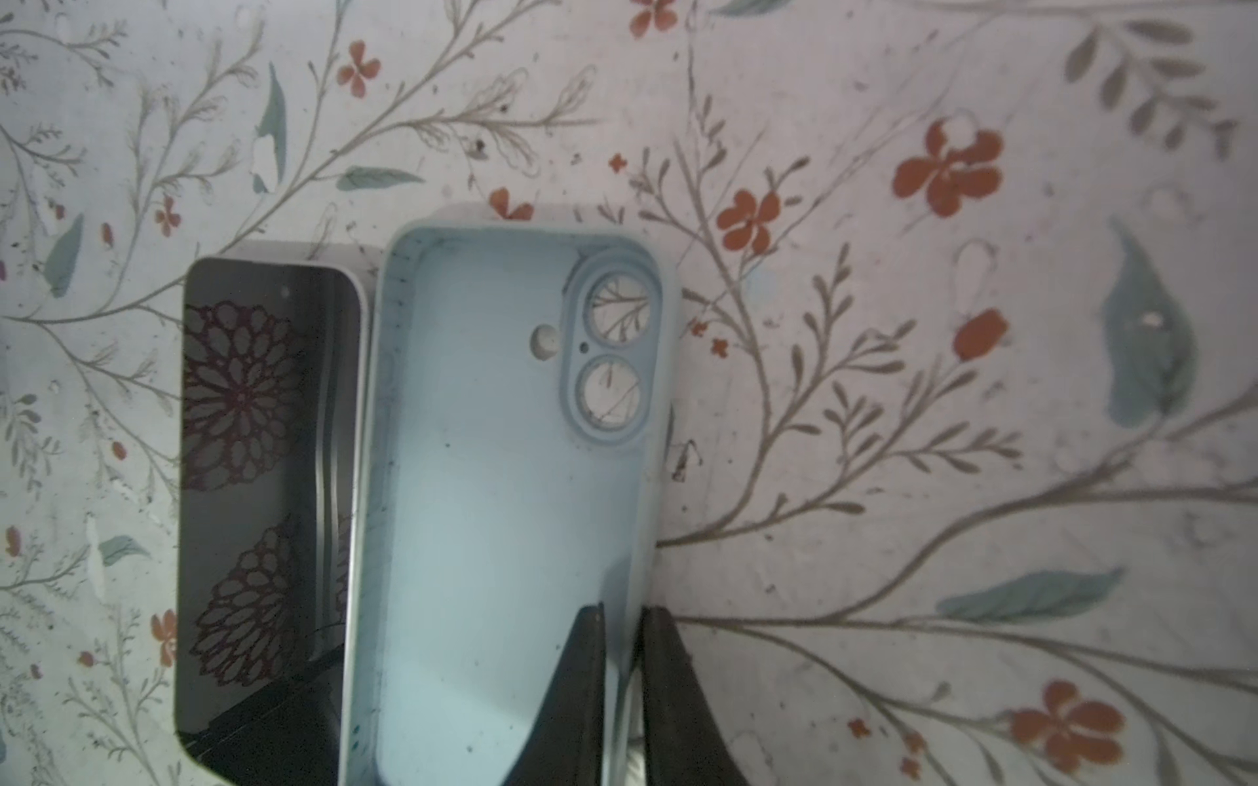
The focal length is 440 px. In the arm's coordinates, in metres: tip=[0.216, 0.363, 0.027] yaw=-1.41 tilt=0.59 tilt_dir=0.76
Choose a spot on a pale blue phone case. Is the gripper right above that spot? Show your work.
Pale blue phone case: at (513, 462)
Going straight down, the gripper lands at: (628, 620)
Offset right in the picture ≈ -0.029 m
Offset up in the picture ≈ 0.033 m
Picture right, in the arm's axes = (cos(yaw), sin(yaw)) = (cos(-1.41), sin(-1.41)) = (0.160, -0.987)
Picture up, in the arm's axes = (-sin(yaw), cos(yaw)) = (0.987, 0.160)
Move = offset right × picture right + offset up × picture up = -0.029 × (0.160, -0.987) + 0.033 × (0.987, 0.160) = (0.028, 0.034) m
Target = tip + move = (0.216, 0.363) + (0.028, 0.034) = (0.244, 0.397) m
Length of the move = √(0.028² + 0.034²) = 0.044 m
Lined up (within 0.02 m)? 0.044 ≥ 0.02, so no
